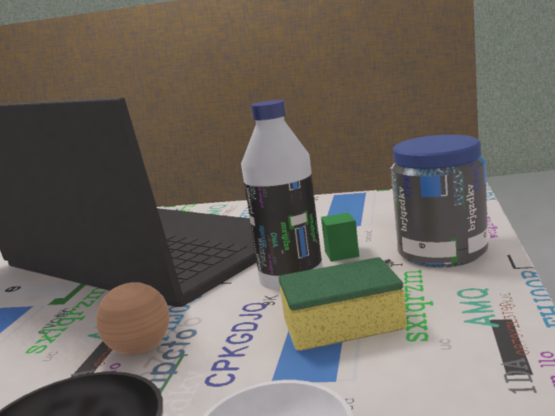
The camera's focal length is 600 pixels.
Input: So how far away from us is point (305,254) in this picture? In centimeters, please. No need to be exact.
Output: 56 cm
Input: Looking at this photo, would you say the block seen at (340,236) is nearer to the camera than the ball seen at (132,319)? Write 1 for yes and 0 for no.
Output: 0
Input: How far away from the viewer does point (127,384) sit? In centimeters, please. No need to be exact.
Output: 40 cm
